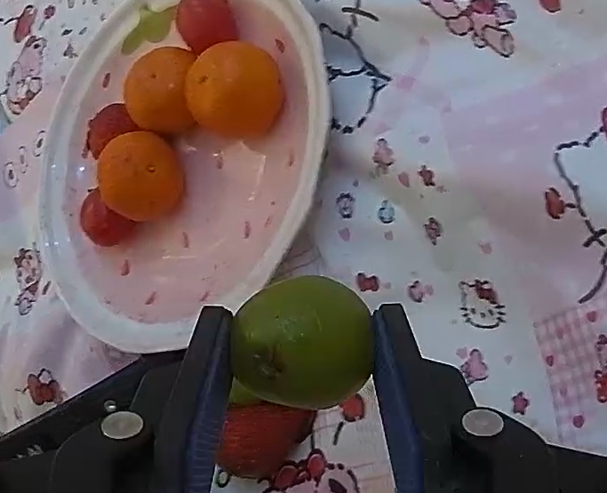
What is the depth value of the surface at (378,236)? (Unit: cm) 20.2 cm.
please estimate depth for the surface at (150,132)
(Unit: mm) I'd say 257 mm.
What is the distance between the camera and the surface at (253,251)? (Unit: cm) It's roughly 23.8 cm from the lens.
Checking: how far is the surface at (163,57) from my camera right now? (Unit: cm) Roughly 24.8 cm.
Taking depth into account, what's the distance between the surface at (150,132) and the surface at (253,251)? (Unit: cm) About 8.0 cm apart.
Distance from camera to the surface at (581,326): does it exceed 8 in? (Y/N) N
